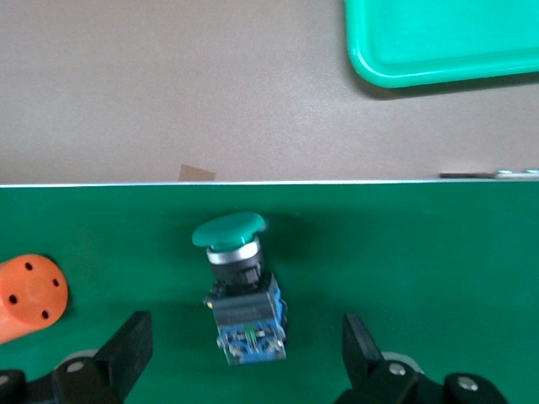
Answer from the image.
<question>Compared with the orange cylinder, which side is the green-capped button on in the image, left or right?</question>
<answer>right</answer>
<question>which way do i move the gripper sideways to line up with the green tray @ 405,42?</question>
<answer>right</answer>
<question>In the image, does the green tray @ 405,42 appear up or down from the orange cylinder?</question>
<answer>up</answer>
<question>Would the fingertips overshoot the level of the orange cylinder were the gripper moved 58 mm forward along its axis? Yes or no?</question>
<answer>Yes</answer>
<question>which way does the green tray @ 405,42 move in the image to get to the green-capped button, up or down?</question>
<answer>down</answer>
